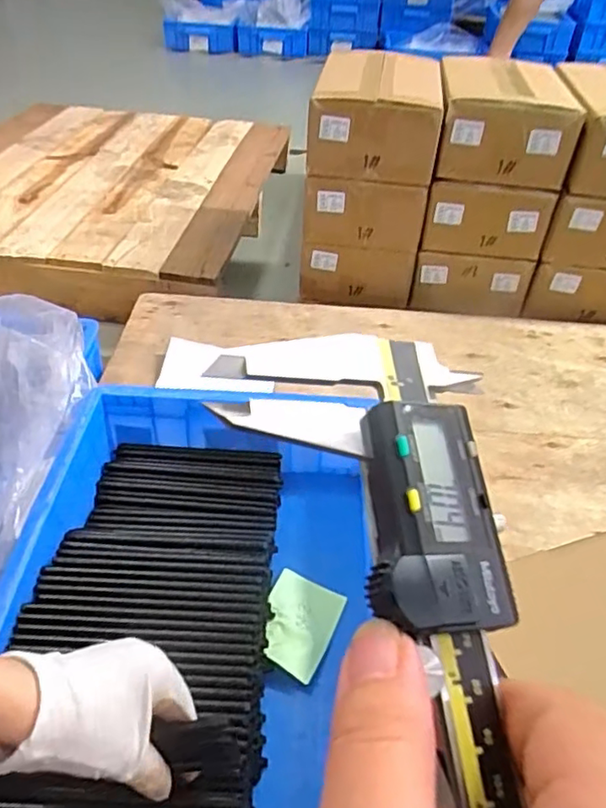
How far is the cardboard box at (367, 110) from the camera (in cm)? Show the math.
Edge pixels: (373, 50), (373, 182)
Physical size ≈ 20.1 cm
Size in the image = 182 − 50 = 132 px
Focal length ≈ 610 px
Distance from the camera = focal length × physical size / size in the image = 610 × 20.1 / 132 = 92.9 cm
